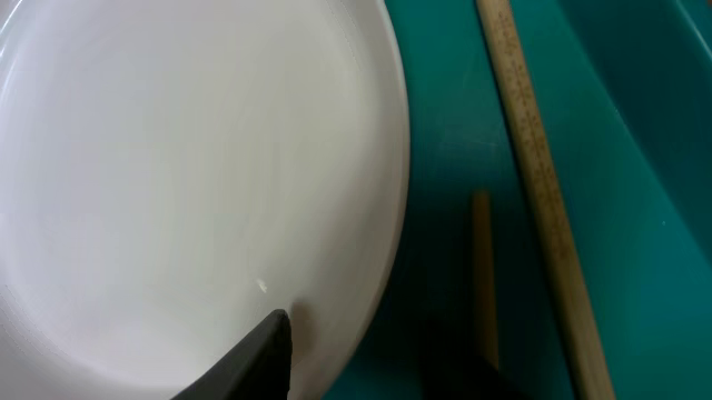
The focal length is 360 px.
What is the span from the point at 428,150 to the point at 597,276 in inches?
2.06

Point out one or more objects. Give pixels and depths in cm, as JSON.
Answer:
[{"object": "plate", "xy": [167, 167], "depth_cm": 12.4}]

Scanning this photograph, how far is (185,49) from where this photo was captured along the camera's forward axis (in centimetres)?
12.5

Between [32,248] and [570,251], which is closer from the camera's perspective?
[570,251]

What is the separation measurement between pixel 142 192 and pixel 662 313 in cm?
15.6

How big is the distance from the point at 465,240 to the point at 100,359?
134 mm

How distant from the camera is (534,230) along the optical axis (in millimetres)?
93

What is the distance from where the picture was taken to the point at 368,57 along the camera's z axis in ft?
0.344

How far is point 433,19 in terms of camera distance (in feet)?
0.327

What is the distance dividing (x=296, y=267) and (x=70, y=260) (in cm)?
9.2

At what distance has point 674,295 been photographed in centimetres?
8.4

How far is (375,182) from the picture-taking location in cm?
10.4

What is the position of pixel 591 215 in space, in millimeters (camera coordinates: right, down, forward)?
(59, 4, 89)

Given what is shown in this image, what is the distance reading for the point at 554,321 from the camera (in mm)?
91

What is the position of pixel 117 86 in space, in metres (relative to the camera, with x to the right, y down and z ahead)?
(-0.087, -0.041, 0.132)

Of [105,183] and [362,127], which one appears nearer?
[362,127]

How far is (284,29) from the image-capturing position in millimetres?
114

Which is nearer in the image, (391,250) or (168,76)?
(391,250)
